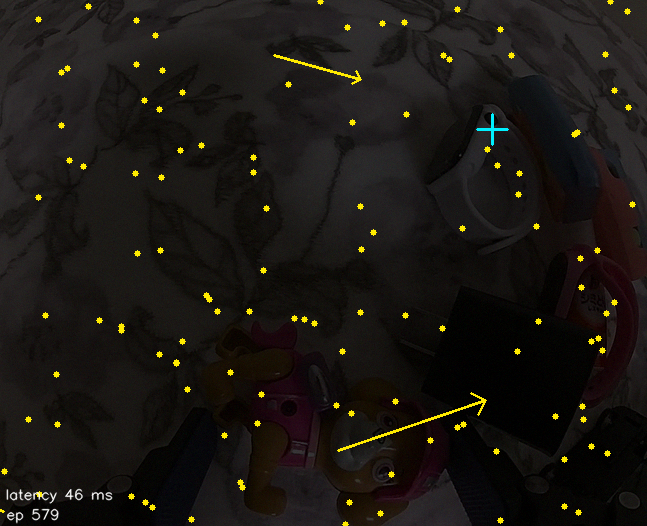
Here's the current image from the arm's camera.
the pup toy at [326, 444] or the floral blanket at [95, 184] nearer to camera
the pup toy
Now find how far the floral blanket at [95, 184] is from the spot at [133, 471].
approximately 12.3 cm
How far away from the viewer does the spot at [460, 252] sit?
approximately 13.6 cm
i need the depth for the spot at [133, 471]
approximately 10.7 cm
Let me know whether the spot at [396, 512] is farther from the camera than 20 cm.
no
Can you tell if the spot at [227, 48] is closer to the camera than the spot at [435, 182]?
no
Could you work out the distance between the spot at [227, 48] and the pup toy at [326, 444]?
approximately 17.9 cm
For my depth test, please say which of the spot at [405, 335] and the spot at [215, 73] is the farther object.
the spot at [215, 73]
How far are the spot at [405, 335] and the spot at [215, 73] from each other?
approximately 14.6 cm
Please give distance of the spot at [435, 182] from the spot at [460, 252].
approximately 3.0 cm
